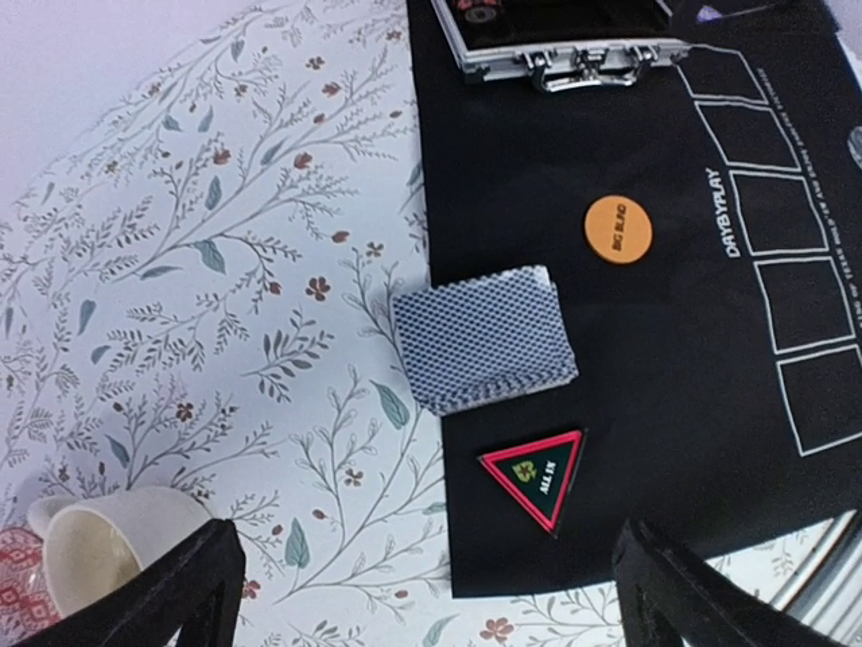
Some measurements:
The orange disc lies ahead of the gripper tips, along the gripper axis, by 230 millimetres.
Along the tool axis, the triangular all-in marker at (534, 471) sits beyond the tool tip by 131 millimetres.
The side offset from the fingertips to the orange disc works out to 130 millimetres to the right.
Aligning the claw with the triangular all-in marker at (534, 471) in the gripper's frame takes 62 millimetres to the right and 105 millimetres down.
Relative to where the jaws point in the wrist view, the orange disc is 18 millimetres up.
